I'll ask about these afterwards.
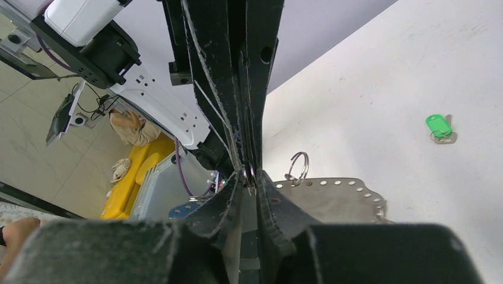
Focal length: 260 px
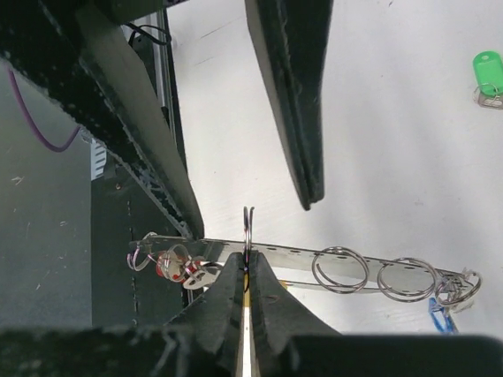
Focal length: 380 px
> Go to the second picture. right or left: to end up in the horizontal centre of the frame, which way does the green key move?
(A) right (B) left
B
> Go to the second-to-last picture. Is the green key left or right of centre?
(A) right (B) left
A
